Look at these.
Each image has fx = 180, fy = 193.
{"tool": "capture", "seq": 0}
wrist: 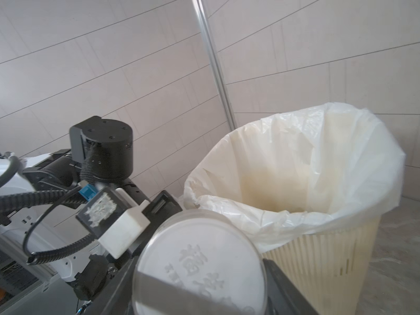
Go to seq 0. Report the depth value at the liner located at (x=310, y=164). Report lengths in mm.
Approximately 354 millimeters.
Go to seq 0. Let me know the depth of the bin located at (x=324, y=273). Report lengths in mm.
Approximately 203 millimeters.
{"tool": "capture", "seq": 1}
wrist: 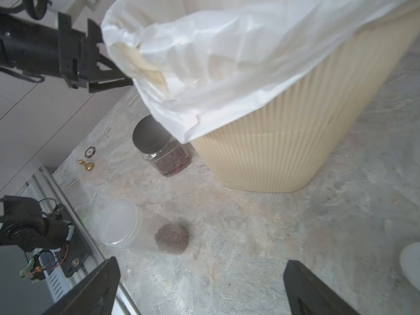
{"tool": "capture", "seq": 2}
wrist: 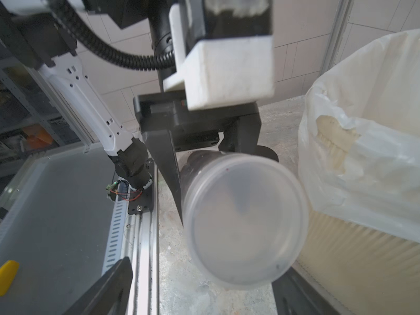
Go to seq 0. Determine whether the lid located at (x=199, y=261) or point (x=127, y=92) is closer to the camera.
The lid located at (x=199, y=261).
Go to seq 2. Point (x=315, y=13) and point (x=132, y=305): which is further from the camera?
Point (x=315, y=13).
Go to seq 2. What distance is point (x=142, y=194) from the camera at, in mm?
Approximately 507 millimeters.
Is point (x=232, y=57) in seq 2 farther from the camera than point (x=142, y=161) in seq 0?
No.
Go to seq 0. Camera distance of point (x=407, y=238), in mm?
Approximately 392 millimeters.
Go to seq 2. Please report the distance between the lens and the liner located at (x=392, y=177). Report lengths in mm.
Approximately 122 millimeters.
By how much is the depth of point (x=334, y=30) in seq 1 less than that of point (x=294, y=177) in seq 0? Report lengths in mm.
302 millimeters.
